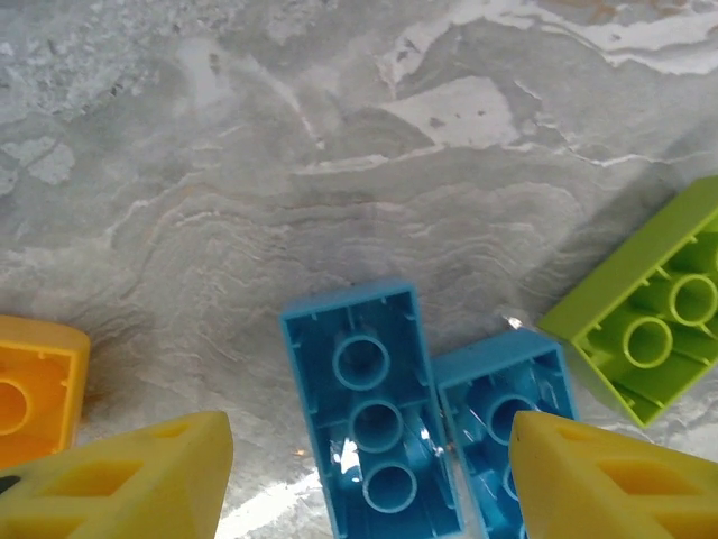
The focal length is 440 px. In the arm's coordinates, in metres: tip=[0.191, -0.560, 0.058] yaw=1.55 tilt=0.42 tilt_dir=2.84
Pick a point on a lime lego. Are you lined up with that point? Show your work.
Lime lego: pixel (662, 303)
Going straight down, the gripper lands at: (364, 414)
Offset right in the image ≈ 0.077 m
Offset up in the image ≈ 0.025 m
Image right, in the arm's axes = (cos(yaw), sin(yaw)) = (cos(1.55), sin(1.55)) = (0.021, 1.000)
Image up, in the arm's axes = (-sin(yaw), cos(yaw)) = (-1.000, 0.021)
Move = offset right · image right + offset up · image up = 0.077 · (0.021, 1.000) + 0.025 · (-1.000, 0.021) = (-0.023, 0.078) m
Target = tip + move = (0.191, -0.560) + (-0.023, 0.078) = (0.168, -0.482) m
Distance to move = √((-0.023)² + 0.078²) = 0.081 m
Lined up (within 0.02 m)? 0.081 ≥ 0.02, so no
